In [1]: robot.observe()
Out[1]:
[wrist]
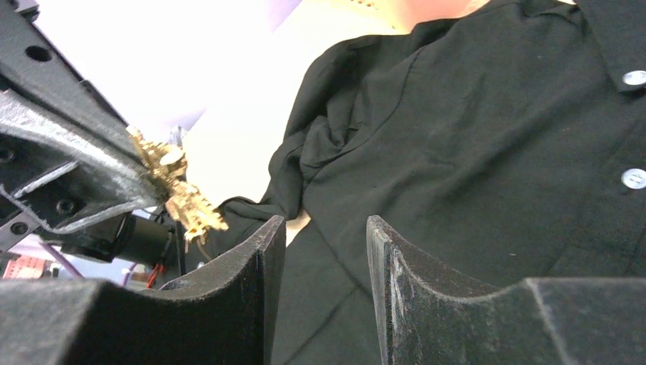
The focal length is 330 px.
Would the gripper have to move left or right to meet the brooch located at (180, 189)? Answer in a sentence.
Relative to my fingers, the brooch located at (180, 189) is on my left.
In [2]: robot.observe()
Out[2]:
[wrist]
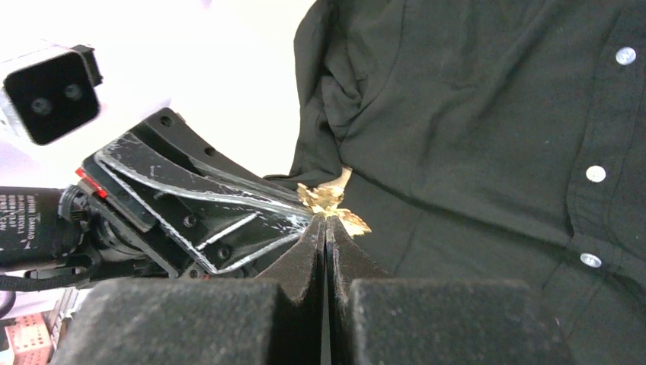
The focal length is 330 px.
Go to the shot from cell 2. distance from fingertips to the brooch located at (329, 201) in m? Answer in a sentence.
The brooch located at (329, 201) lies roughly 0.024 m from the fingertips.
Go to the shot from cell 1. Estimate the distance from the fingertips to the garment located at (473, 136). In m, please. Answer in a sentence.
The garment located at (473, 136) sits 0.167 m from the gripper's fingertips.
